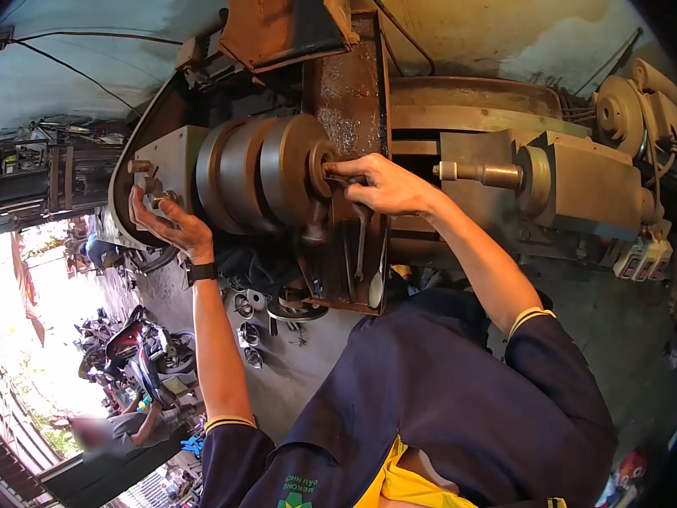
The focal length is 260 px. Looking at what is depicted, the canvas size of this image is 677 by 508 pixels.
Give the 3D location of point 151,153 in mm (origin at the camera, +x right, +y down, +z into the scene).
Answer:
(-333, -184, 351)

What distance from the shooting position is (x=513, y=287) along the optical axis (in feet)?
0.863

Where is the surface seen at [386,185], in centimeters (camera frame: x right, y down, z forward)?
(5.4, -7.5, 27.7)

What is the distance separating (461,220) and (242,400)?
1.258 feet

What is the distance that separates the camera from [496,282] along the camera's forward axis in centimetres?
27.3

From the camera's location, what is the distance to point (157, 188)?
35.2cm

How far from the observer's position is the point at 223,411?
292 millimetres

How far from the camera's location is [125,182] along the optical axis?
39.5 centimetres

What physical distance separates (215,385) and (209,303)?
0.122m

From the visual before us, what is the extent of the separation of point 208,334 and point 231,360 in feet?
0.167

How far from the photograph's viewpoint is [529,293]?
264mm

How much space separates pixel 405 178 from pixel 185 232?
0.929 feet

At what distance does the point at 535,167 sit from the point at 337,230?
390 millimetres

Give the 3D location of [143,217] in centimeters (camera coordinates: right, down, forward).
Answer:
(-25.8, -4.9, 27.1)

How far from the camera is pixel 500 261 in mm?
271

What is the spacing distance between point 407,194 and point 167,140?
381mm

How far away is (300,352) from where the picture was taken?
1.648 meters

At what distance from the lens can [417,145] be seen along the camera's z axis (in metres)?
0.494
